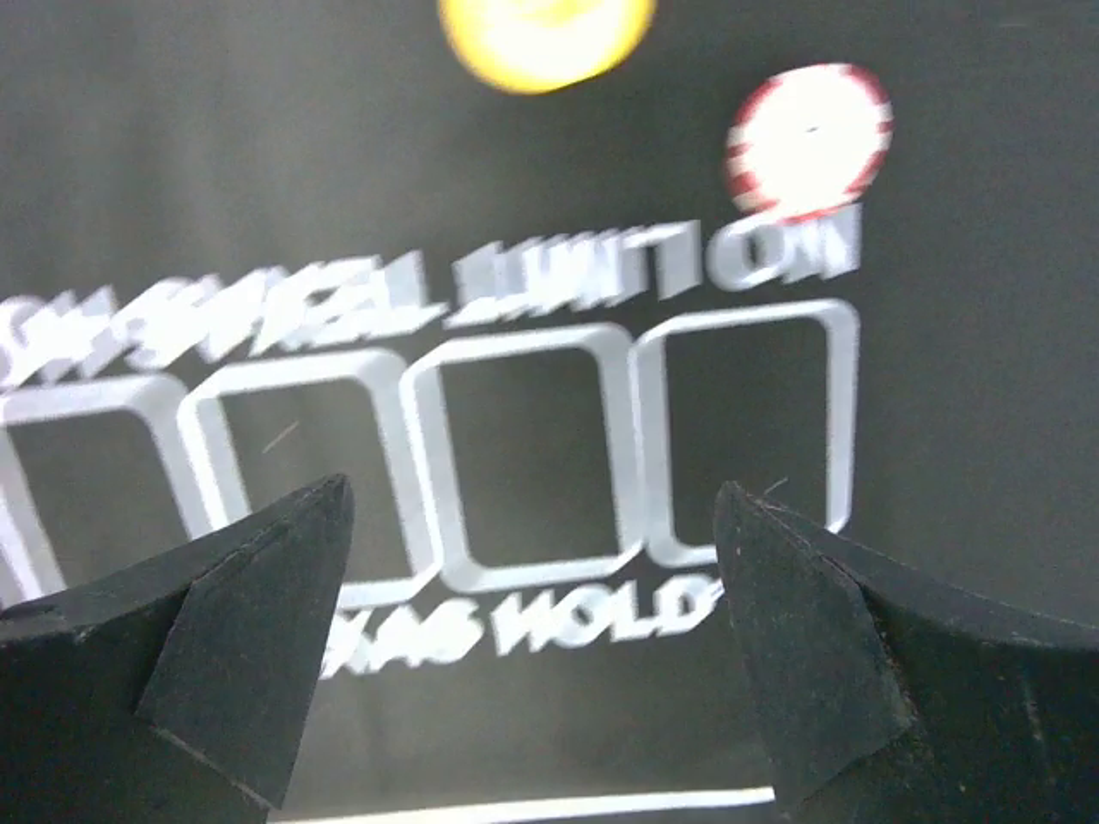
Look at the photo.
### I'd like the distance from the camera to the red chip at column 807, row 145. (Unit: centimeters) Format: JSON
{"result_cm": 21.0}

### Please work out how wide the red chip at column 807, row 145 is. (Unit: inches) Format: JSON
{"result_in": 2.0}

